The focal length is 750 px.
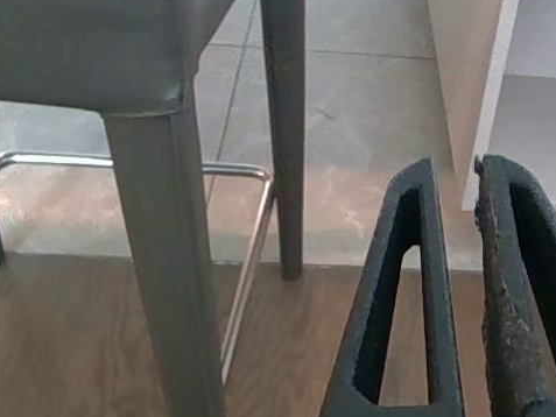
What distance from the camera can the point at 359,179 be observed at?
1150 mm

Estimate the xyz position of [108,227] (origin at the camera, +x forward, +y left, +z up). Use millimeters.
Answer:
(1084, 224, -26)

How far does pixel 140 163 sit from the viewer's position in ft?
1.323

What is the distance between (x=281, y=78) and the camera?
0.796 metres

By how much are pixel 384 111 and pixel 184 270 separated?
89.8 cm

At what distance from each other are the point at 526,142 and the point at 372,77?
0.389 meters

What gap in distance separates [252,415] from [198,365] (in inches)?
14.97

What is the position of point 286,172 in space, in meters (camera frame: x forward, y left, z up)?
(0.872, -0.012, 0.041)

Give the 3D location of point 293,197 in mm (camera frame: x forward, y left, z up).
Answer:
(897, -21, 13)

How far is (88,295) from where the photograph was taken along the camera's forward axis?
0.990 m

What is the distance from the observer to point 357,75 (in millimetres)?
1370

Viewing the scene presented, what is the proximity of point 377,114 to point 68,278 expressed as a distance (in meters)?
0.565

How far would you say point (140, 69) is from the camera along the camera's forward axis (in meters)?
0.366

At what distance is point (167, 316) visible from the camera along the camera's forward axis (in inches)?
18.32

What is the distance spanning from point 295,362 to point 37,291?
0.338 m

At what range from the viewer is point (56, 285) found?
3.300 ft

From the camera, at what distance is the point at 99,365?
2.981 ft
